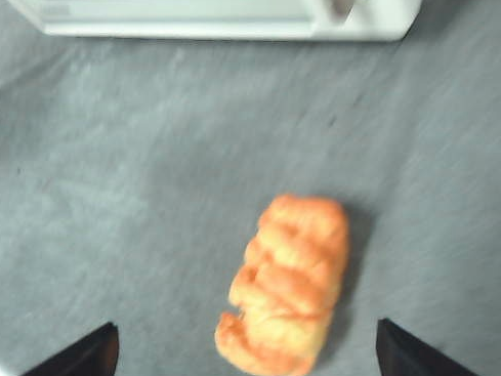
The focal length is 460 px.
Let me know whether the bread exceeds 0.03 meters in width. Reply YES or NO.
YES
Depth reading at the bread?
0.252 meters
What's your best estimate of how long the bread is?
0.108 meters
